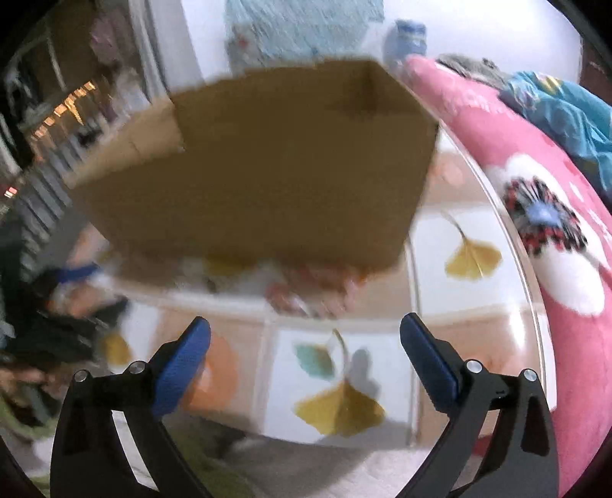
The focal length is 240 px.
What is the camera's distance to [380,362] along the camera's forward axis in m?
0.126

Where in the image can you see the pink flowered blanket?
(536,215)

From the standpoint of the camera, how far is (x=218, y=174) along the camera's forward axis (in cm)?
10.2

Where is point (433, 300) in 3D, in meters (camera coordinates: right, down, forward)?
(0.086, 0.031, 0.137)

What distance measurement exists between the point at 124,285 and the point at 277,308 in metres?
0.165

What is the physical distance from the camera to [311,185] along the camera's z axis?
0.329 ft

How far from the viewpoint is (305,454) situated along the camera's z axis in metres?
0.099

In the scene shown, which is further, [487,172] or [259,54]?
[259,54]

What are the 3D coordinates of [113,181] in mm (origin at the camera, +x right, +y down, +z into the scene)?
(-125, -48, 112)

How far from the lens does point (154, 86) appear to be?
118.4 cm

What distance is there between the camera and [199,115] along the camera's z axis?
0.285 m

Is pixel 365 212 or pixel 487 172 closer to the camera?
pixel 365 212

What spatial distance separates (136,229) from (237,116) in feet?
0.712

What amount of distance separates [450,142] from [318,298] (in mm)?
256

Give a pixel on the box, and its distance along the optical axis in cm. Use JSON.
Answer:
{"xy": [268, 180], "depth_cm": 10.1}

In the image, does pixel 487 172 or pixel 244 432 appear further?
pixel 487 172

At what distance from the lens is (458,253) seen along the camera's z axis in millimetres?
148

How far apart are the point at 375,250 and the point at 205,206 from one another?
0.104 meters

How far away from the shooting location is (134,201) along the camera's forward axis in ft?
0.422
